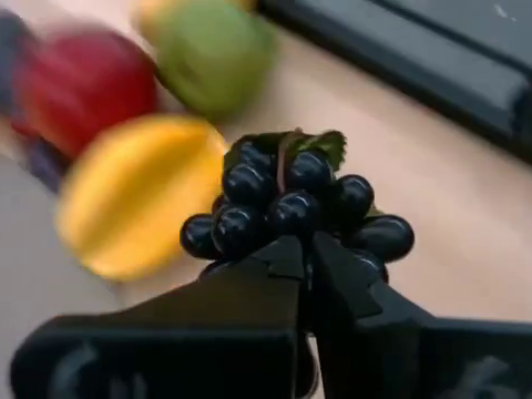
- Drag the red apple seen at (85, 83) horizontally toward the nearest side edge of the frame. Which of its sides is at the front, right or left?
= left
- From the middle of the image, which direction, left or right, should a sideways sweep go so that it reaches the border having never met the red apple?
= right
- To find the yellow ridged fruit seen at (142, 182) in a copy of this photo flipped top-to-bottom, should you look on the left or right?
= left
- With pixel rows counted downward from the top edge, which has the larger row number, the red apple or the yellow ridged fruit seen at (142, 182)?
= the yellow ridged fruit
